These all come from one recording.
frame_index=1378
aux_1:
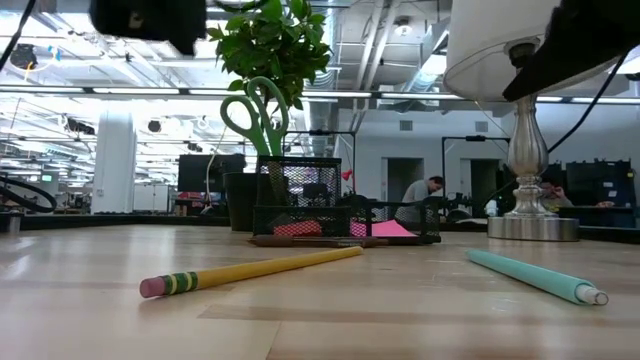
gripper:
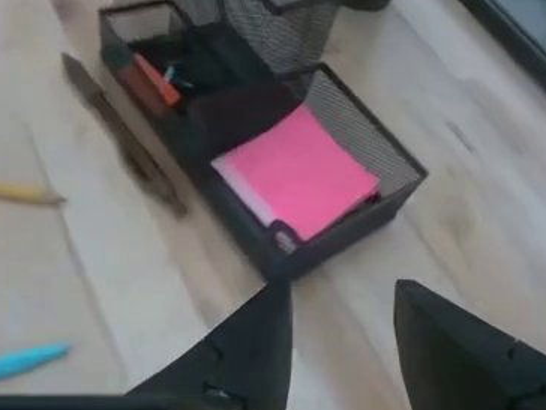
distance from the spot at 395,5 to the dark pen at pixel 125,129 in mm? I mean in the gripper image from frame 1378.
316 mm
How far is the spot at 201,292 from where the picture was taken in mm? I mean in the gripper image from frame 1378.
266 mm
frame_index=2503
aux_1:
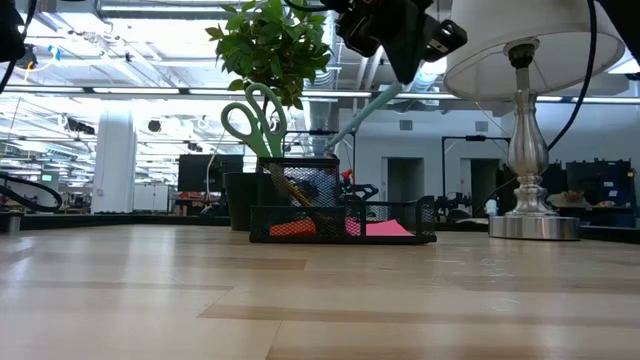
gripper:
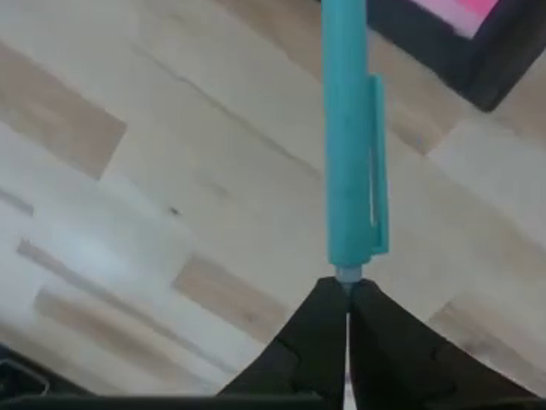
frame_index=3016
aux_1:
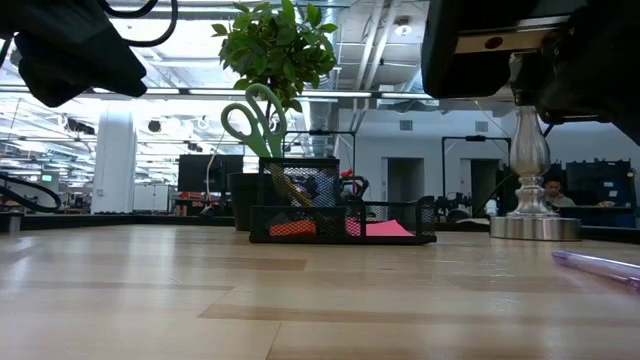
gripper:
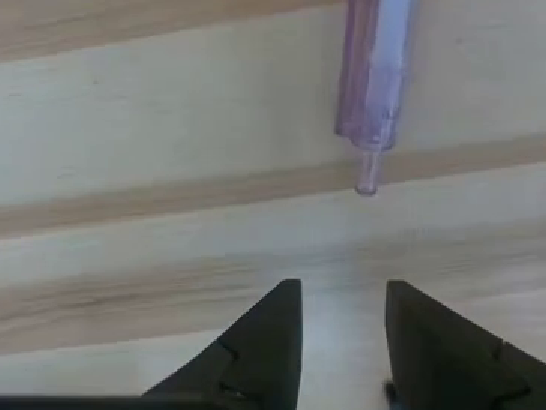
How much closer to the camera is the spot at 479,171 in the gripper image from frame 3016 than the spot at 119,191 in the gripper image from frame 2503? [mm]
192 mm
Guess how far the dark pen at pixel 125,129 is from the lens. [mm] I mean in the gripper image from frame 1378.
311 mm
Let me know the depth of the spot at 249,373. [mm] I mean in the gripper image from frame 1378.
64 mm
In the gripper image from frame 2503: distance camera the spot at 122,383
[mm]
397 mm
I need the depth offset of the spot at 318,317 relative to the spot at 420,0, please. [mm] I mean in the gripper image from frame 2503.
-141 mm
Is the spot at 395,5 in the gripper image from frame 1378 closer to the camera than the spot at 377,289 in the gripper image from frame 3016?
No
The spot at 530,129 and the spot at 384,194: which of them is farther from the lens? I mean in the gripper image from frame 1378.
The spot at 530,129
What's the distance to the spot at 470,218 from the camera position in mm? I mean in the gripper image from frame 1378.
347 mm
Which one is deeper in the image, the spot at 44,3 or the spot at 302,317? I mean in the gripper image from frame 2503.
The spot at 44,3
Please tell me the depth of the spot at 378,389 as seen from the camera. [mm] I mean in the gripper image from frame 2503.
75 mm
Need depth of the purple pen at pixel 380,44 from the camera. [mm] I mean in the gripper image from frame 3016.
102 mm
